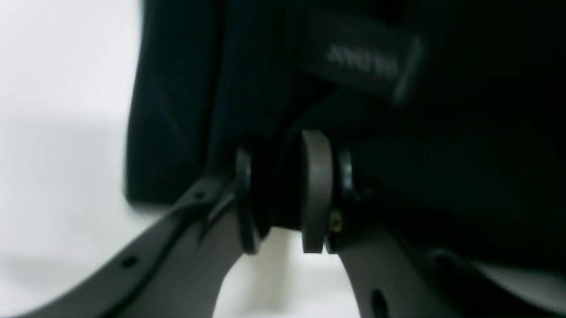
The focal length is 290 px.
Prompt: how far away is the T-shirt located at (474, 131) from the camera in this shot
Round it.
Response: 14 centimetres.

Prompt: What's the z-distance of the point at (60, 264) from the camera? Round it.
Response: 17 centimetres.

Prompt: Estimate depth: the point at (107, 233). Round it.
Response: 16 centimetres.

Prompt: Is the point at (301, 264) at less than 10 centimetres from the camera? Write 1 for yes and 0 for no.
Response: 0

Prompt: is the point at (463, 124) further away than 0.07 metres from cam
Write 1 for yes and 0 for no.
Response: 1

